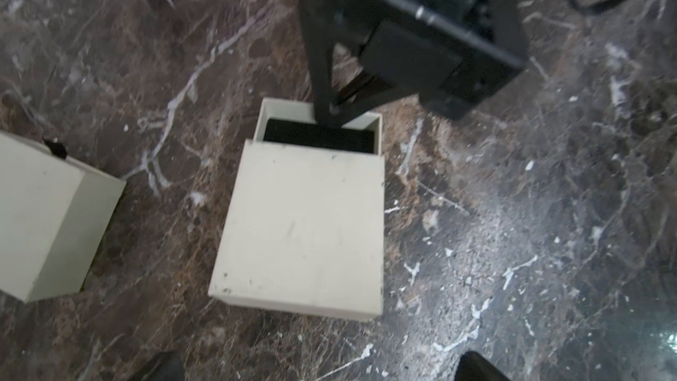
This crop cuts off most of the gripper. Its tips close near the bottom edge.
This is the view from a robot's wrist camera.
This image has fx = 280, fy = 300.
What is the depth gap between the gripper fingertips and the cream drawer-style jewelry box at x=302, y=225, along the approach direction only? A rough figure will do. approximately 6 cm
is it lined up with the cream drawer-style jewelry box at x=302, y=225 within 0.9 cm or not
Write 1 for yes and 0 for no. 0
